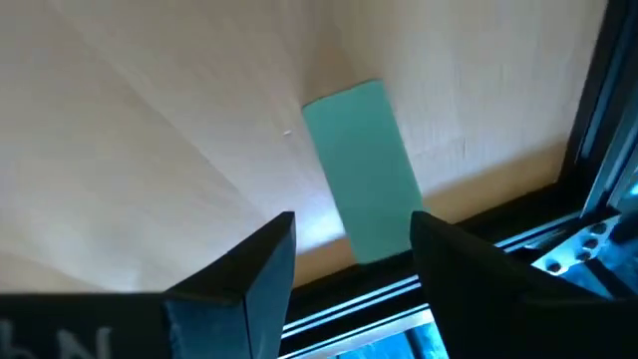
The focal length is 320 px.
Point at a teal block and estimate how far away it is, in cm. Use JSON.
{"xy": [364, 203], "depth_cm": 11.1}
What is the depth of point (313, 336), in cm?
21.0
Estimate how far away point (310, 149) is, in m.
0.123
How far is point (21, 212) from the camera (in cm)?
11.4
